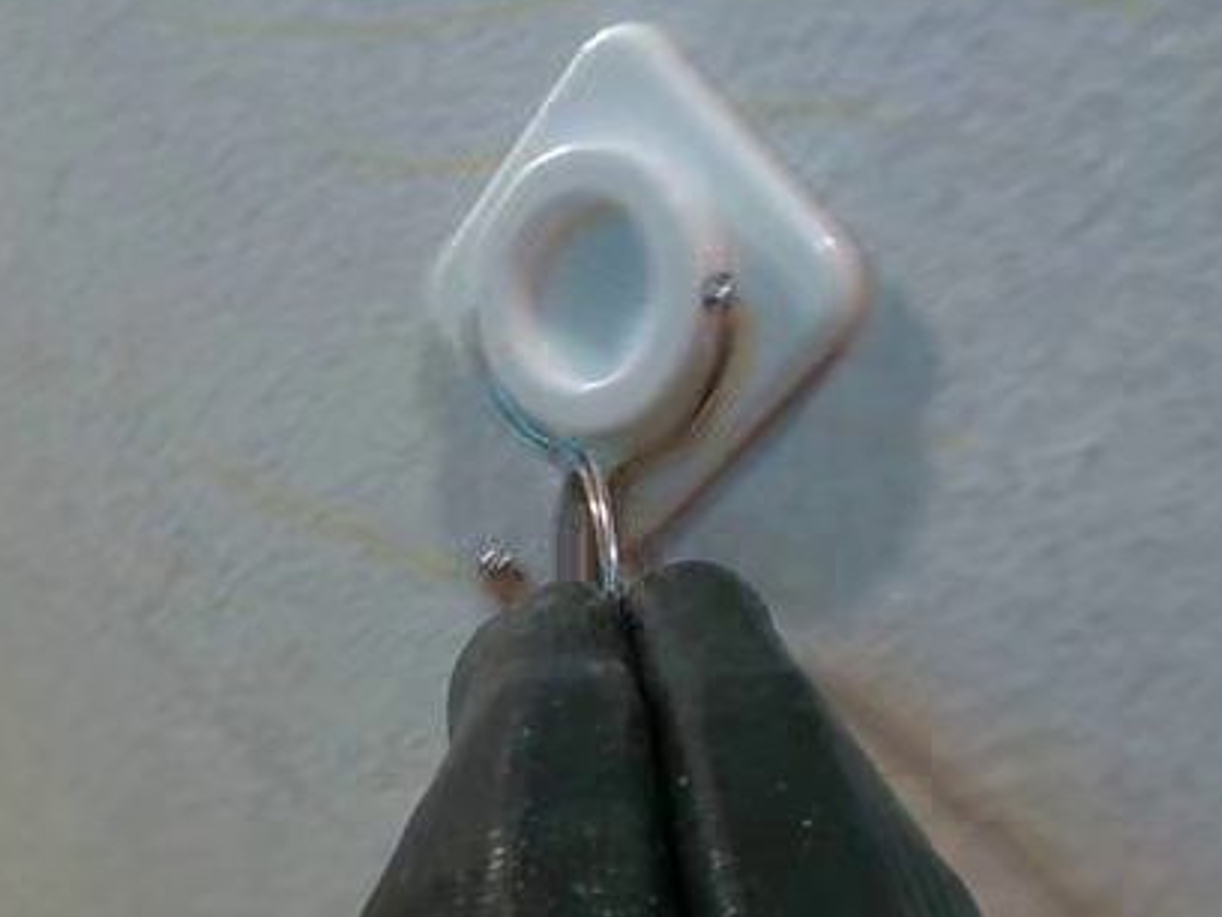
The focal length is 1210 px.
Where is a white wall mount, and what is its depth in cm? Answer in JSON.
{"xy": [639, 193], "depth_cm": 12.8}
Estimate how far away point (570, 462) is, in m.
0.143
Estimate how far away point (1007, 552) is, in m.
0.115
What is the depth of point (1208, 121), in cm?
10.0
